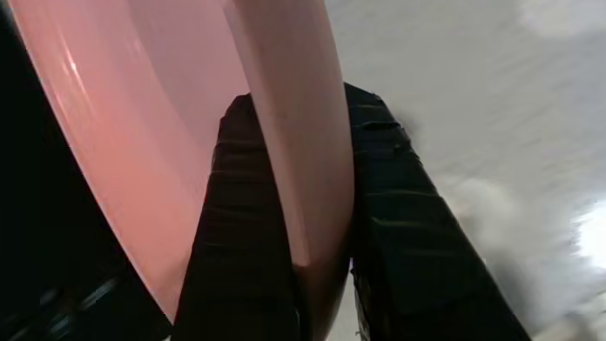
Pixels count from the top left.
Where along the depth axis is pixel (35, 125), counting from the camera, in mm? Approximately 342 mm.
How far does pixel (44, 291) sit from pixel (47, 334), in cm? My estimate is 2.5 cm.
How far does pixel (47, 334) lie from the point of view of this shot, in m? It's about 0.331 m away.
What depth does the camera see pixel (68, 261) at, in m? It's about 0.329 m away.
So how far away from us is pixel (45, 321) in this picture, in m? Its depth is about 0.331 m.
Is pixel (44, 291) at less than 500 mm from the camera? Yes
